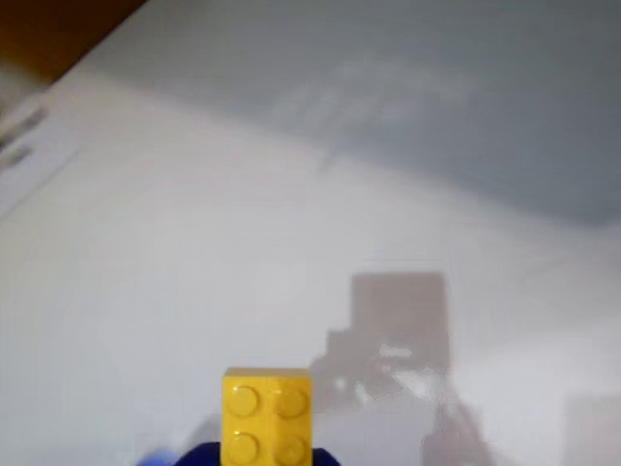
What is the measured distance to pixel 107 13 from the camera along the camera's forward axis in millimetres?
340

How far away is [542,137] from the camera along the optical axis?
0.742 ft

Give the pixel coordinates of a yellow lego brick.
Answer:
[267,442]

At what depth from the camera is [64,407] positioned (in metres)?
0.209

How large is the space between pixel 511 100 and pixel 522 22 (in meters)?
0.064

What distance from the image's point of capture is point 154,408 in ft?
0.651

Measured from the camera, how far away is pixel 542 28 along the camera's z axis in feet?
0.855

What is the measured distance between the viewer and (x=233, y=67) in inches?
11.93

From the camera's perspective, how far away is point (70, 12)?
1.040 ft

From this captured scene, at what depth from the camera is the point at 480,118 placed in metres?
0.239

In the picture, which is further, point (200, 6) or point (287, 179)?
point (200, 6)

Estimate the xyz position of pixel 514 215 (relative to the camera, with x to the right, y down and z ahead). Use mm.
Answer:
(99, -9, 209)

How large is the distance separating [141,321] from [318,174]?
0.130 metres

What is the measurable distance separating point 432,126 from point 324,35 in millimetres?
113

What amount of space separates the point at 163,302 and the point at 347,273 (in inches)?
4.05

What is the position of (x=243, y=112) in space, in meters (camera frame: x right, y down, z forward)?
(-0.045, -0.081, 0.280)

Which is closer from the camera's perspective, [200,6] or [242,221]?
[242,221]
